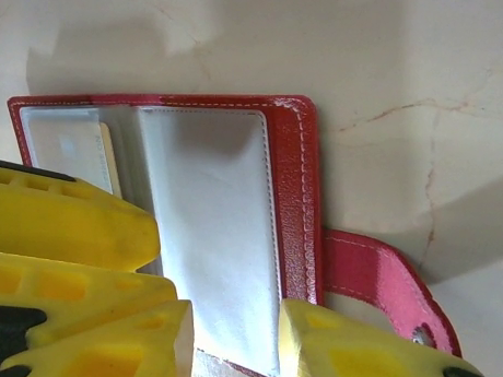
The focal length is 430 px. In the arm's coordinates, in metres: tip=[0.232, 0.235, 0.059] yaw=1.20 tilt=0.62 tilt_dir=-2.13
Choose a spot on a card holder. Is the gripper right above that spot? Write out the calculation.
Card holder: at (223, 168)
Spot straight below the gripper: (312, 247)
Error right in the picture ≈ -0.031 m
Error up in the picture ≈ 0.017 m
Picture right, in the arm's axes = (cos(yaw), sin(yaw)) = (cos(1.20), sin(1.20)) = (0.362, 0.932)
Picture up, in the arm's axes = (-sin(yaw), cos(yaw)) = (-0.932, 0.362)
Move = error right × picture right + error up × picture up = -0.031 × (0.362, 0.932) + 0.017 × (-0.932, 0.362) = (-0.027, -0.023) m
Target = tip + move = (0.232, 0.235) + (-0.027, -0.023) = (0.205, 0.212) m
Distance to move = √((-0.027)² + (-0.023)²) = 0.035 m
Lined up (within 0.02 m)? 0.035 ≥ 0.02, so no
